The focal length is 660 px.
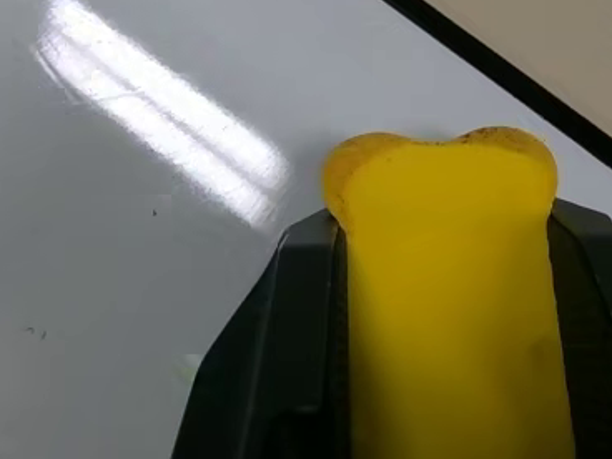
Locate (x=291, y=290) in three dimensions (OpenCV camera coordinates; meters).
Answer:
(-0.001, 0.007, 0.076)

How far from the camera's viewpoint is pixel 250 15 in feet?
0.40

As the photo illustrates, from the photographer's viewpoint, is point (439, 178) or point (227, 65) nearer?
point (439, 178)

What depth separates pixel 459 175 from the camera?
88mm

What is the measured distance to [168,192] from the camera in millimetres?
118

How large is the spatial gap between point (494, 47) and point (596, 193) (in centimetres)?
3.6

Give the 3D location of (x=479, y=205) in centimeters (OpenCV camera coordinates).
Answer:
(2.4, -0.3, 8.8)

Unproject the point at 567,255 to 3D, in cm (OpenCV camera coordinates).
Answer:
(3.3, 0.3, 8.1)

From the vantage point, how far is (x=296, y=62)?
4.79 inches

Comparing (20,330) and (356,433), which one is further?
(20,330)

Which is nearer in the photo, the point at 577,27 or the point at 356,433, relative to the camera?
the point at 356,433

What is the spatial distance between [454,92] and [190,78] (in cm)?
5.0

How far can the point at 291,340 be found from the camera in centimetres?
6.9

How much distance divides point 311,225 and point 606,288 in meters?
0.04

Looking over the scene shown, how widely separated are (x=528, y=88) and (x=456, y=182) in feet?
0.17

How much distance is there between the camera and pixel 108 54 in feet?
0.40

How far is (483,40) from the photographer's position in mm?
129

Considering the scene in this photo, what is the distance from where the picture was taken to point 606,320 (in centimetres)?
6.8

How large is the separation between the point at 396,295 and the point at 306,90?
2.01 inches

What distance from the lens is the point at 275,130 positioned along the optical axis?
12.0 cm

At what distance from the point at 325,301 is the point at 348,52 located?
0.07 m
